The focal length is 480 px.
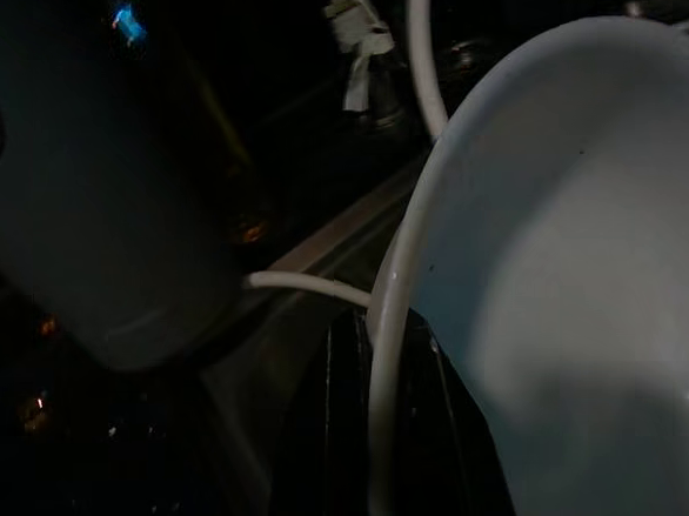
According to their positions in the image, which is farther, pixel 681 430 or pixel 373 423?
pixel 681 430

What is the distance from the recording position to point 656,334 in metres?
0.140

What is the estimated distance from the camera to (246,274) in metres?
0.339

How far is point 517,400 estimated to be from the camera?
0.415ft

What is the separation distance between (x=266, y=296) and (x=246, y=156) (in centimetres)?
10.4

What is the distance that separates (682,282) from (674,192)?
1.05 inches

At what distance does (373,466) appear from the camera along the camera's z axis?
71mm

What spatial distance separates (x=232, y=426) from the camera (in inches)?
10.26

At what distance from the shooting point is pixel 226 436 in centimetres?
25.0

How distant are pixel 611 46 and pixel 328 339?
85 mm

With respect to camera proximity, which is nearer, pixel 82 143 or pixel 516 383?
pixel 516 383

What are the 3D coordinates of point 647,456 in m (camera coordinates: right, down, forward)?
(0.085, 0.056, 0.134)

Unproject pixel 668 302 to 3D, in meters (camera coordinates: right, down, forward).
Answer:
(0.094, 0.013, 0.139)

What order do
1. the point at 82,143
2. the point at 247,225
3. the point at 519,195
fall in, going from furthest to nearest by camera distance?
the point at 247,225
the point at 82,143
the point at 519,195

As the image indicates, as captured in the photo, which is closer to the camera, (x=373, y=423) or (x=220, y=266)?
(x=373, y=423)

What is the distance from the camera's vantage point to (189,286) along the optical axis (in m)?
0.284

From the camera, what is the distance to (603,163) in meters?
0.130

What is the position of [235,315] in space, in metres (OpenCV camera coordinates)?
(-0.076, 0.040, 0.331)

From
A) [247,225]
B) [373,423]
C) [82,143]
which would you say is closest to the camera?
[373,423]

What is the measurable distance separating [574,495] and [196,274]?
0.227 metres

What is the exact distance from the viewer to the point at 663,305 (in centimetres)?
13.9

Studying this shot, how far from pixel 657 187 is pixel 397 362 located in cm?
10.2

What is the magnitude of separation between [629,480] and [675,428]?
0.070 ft
